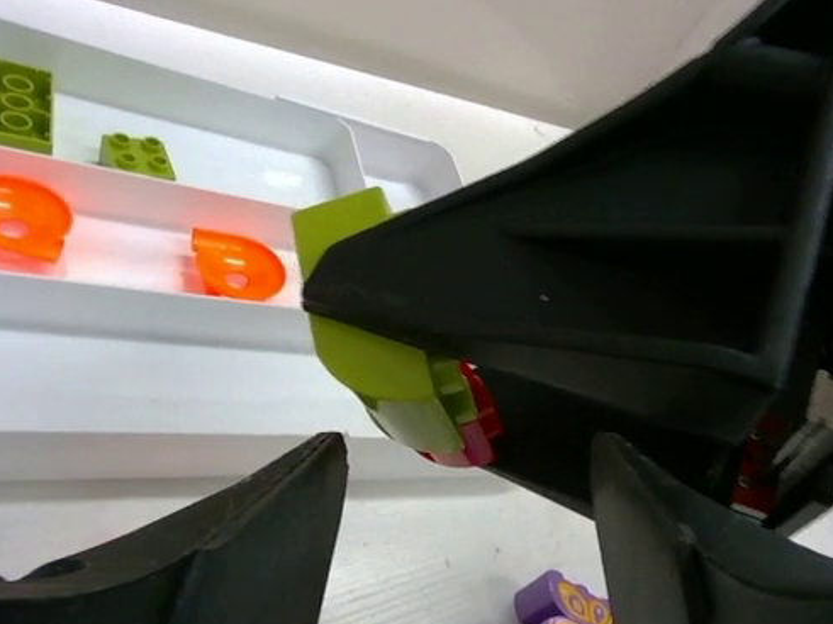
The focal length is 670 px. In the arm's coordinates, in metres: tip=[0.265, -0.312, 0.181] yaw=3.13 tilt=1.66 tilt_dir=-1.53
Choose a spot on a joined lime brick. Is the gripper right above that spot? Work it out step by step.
Joined lime brick: pixel (143, 156)
Spot straight below the gripper: (476, 446)
Offset right in the picture ≈ -0.140 m
Offset up in the picture ≈ 0.250 m
Picture right, in the arm's axes = (cos(yaw), sin(yaw)) = (cos(3.13), sin(3.13)) = (-1.000, 0.012)
Picture up, in the arm's axes = (-sin(yaw), cos(yaw)) = (-0.012, -1.000)
Move = offset right · picture right + offset up · picture up = -0.140 · (-1.000, 0.012) + 0.250 · (-0.012, -1.000) = (0.137, -0.252) m
Target = tip + move = (0.265, -0.312) + (0.137, -0.252) = (0.402, -0.564) m
Distance to move = √(0.137² + (-0.252)²) = 0.287 m
Lined up (within 0.02 m)? 0.287 ≥ 0.02, so no
